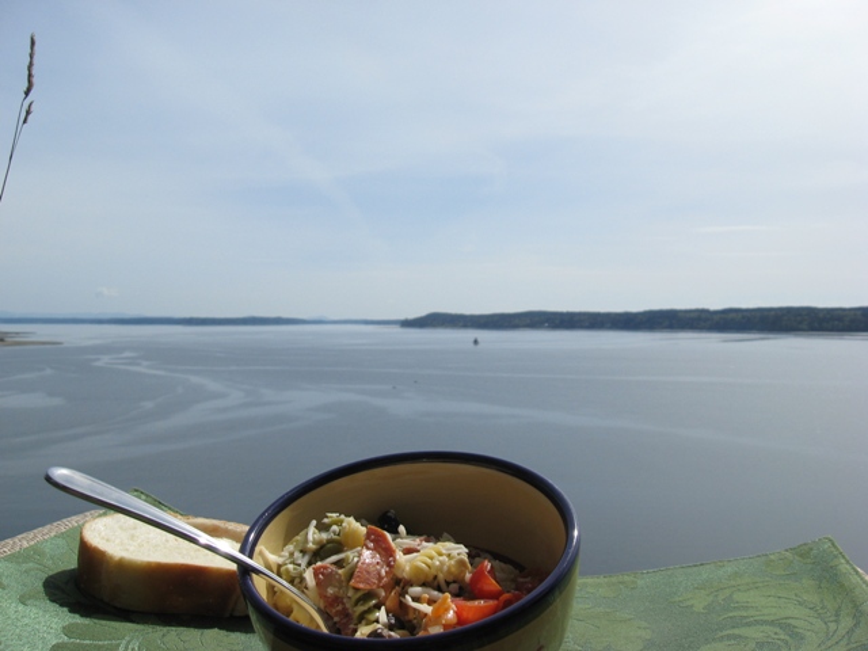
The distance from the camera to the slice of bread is 0.500 m.
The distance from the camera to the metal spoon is 0.356 m.
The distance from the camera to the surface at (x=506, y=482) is 0.422 m.
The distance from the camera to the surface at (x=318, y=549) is 0.393 m.
